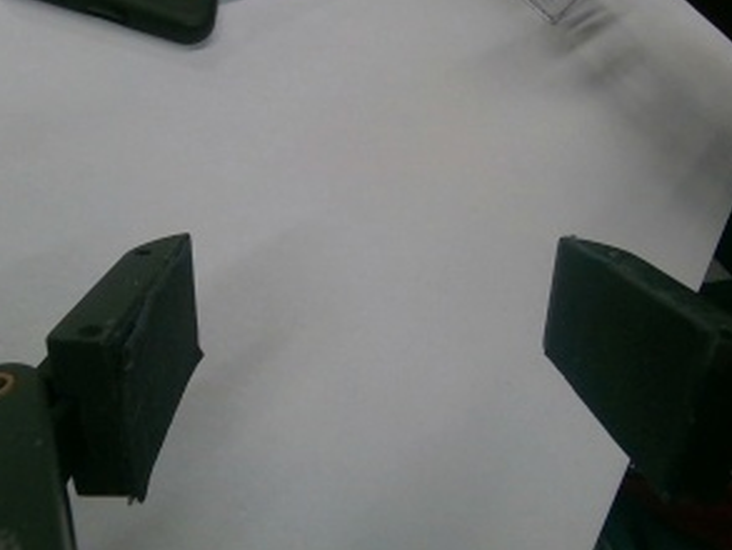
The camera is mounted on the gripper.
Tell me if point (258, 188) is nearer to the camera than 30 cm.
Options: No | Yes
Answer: Yes
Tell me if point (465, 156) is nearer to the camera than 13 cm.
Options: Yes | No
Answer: No
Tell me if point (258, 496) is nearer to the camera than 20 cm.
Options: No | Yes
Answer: Yes
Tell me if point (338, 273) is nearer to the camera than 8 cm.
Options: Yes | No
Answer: No
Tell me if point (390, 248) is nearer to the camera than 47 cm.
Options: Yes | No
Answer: Yes
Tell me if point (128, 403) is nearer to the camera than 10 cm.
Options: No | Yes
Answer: Yes
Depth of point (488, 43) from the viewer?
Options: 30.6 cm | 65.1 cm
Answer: 30.6 cm
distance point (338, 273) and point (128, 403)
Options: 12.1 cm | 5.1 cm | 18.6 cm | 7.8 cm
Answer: 12.1 cm
